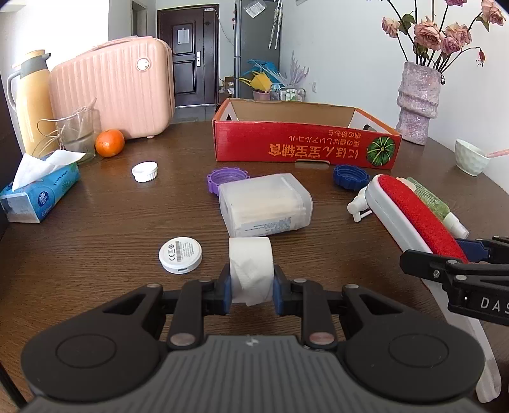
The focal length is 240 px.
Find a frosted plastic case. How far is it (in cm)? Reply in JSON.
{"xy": [271, 204], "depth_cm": 22.5}
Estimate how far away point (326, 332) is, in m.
0.06
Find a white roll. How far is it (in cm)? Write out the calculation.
Location: (251, 263)
Endpoints: (249, 237), (254, 304)
Size in the image = sqrt((254 - 249)^2 + (304 - 237)^2) = 67 px
True size ≈ 4.0 cm
Depth = focal length * true size / size in the image = 240 * 4.0 / 67 = 14.3 cm
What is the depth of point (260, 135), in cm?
35.4
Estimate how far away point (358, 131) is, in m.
0.34
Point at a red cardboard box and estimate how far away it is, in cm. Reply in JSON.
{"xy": [253, 131], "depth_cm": 34.9}
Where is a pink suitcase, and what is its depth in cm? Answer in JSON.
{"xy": [128, 73], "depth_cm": 38.2}
